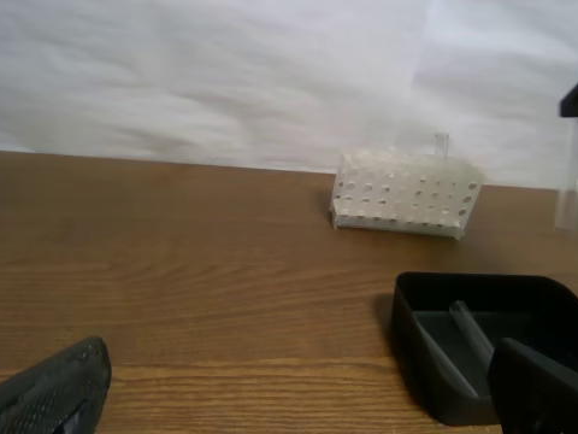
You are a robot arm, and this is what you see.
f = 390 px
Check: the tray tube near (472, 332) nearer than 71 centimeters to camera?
yes

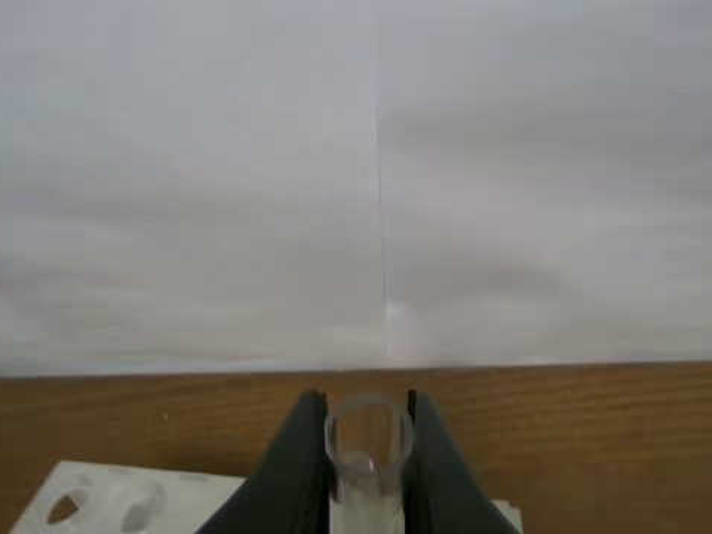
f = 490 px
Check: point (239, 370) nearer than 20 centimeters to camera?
no

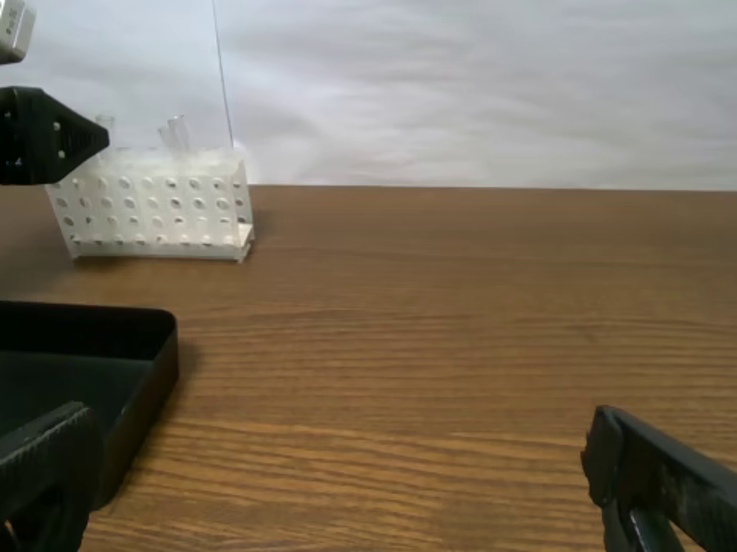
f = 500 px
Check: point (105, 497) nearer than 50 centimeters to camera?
yes

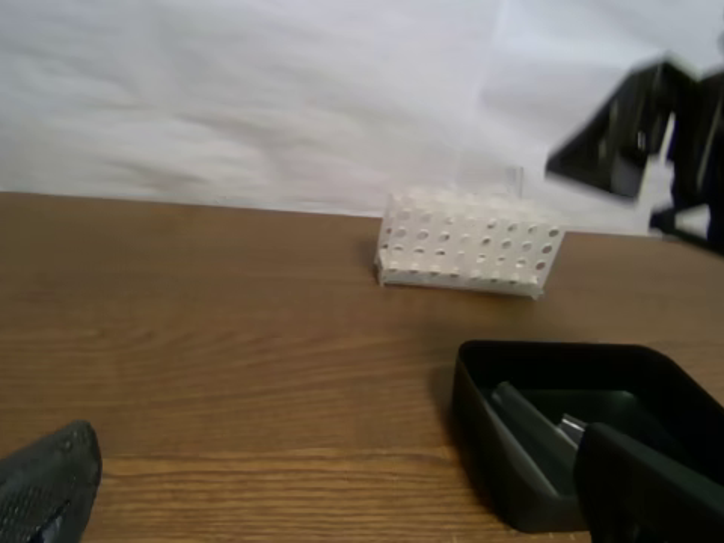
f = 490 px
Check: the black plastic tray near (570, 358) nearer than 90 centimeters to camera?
yes

